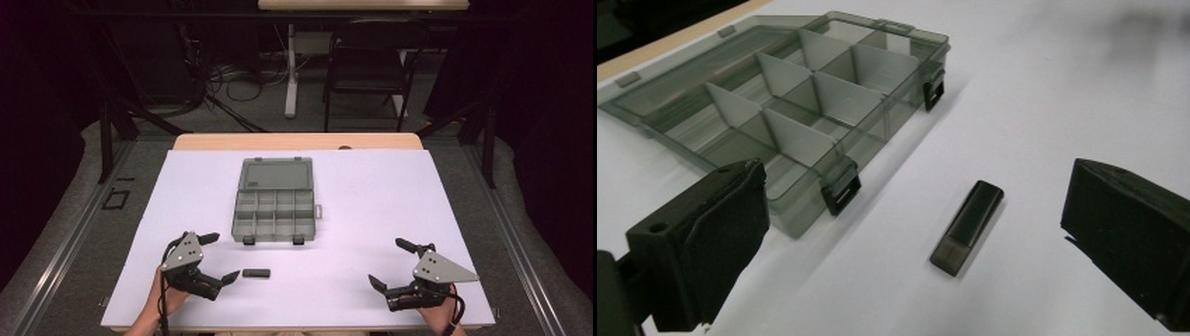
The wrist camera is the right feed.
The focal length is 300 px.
The distance from the camera to the spot at (x=731, y=83) is 23.8 cm.
As for the spot at (x=912, y=28) and the spot at (x=698, y=303), the farther away is the spot at (x=912, y=28).
From where the picture was taken, the spot at (x=1132, y=189) is about 7.0 cm away.
The difference in camera distance, the spot at (x=597, y=167) minus the spot at (x=716, y=155), is 4.6 cm.
Seen from the camera, the spot at (x=671, y=184) lies at a depth of 21.0 cm.
